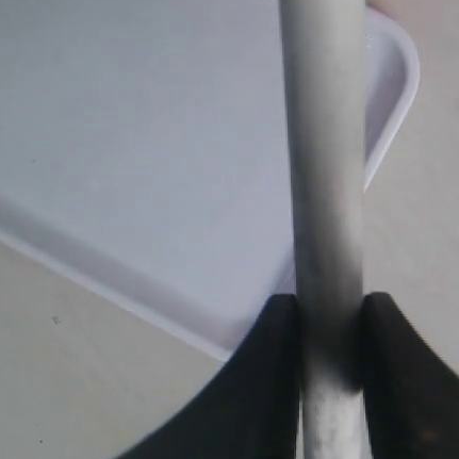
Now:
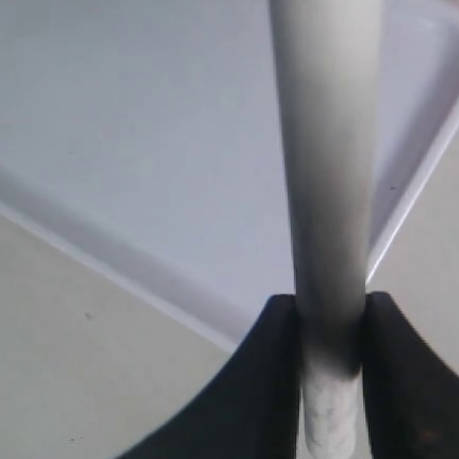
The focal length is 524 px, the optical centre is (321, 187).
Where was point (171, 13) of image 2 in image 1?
[132, 29]
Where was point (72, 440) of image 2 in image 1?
[43, 442]
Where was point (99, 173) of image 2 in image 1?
[65, 180]
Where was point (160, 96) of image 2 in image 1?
[123, 106]
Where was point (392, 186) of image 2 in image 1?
hidden
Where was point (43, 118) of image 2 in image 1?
[8, 130]
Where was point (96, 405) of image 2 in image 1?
[66, 405]
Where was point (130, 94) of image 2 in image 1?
[94, 105]
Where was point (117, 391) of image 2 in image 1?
[87, 390]
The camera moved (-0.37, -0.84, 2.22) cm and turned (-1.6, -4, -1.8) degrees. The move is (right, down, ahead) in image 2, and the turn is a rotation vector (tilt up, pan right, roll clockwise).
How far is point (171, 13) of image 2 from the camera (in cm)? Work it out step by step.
Match in image 1: (132, 29)
Lens distortion: small
Without the rotation = (132, 29) rotated by (1.6, 4, 1.8) degrees = (176, 11)
Shift in x = 176 - 171 = 5 px, too small to triangulate
Depth ≈ 25.9 cm
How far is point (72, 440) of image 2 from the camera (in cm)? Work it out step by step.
Match in image 1: (43, 442)
Lens distortion: small
Without the rotation = (43, 442) rotated by (1.6, 4, 1.8) degrees = (84, 408)
Shift in y = 408 - 440 = -32 px
Pixels from centre = 408 - 187 = 221 px
Depth = (focal length * move down - pixels from centre * move ahead) / shift = (524 * (-0.84) - 221 * 2.22) / (-32) = (-440.16 - 490.62) / (-32) = -930.78 / (-32) = 29.1 cm
